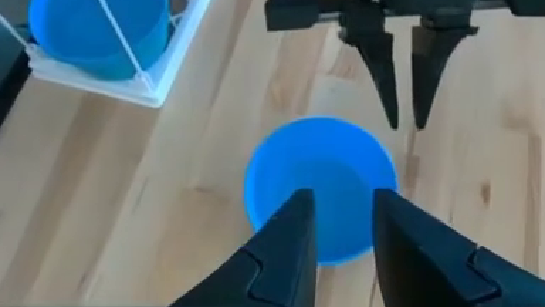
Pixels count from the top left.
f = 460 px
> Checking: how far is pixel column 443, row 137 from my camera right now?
It's roughly 41.5 cm from the lens.
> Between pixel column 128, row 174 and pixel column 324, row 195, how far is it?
Somewhere around 17.4 cm.
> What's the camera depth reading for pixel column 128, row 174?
Looks like 41.9 cm.
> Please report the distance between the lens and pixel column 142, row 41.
It's 39.1 cm away.
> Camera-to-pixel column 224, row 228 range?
Roughly 39.5 cm from the viewpoint.
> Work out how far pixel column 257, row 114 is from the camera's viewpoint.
Around 43.6 cm.
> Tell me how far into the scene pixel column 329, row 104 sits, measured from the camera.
43.5 cm, roughly.
